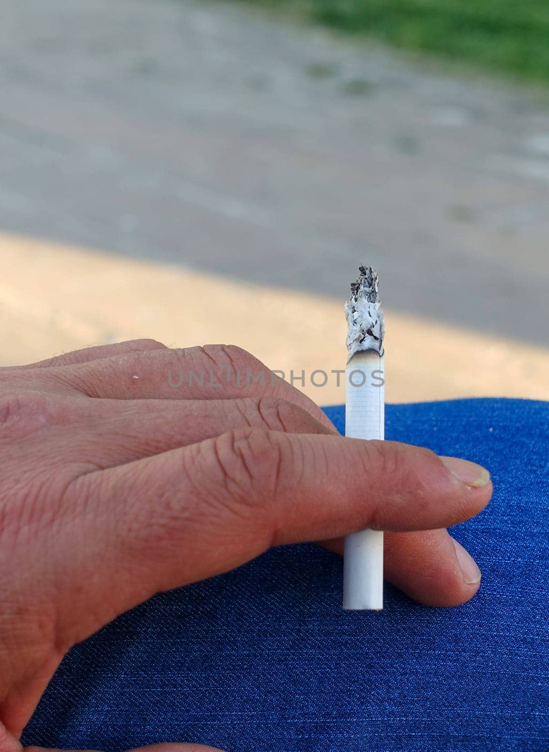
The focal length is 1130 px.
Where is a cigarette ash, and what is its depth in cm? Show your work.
Position in the image: (364, 315)
Edges: (363, 351), (366, 266)
Apparent size = √((366 - 363)² + (351 - 266)²) = 85 px
Real size ≈ 1.8 cm
Distance = focal length × real size / apparent size = 1130 × 1.8 / 85 = 23.9 cm
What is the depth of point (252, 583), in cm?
24.5
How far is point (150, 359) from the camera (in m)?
0.253
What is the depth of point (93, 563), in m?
0.199
